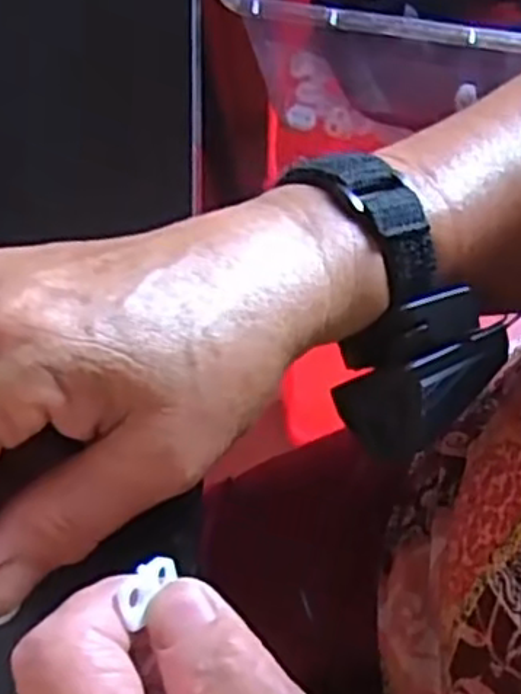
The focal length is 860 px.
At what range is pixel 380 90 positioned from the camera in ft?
2.008

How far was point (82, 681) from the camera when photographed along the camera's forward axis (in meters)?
0.175

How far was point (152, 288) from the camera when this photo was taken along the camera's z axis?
221 mm

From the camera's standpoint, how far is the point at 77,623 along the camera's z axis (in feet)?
0.606

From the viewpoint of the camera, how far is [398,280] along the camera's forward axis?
26.4 centimetres

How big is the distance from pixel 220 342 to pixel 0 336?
0.051 metres

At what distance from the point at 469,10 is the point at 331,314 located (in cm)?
49.2

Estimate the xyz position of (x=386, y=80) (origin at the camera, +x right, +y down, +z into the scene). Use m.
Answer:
(0.089, -0.182, 0.610)

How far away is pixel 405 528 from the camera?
0.386 meters

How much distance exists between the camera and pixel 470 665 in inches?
10.80

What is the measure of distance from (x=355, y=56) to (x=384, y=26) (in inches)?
4.61

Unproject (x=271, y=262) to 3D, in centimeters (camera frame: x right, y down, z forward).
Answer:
(0.4, -2.2, 24.2)

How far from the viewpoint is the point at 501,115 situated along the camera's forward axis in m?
0.303

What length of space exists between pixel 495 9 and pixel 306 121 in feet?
0.573

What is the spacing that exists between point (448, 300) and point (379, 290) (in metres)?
0.025

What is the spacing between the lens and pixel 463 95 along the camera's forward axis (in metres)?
0.629

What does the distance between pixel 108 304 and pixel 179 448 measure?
0.039 meters

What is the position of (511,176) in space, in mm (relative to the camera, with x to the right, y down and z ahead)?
(85, -57, 289)
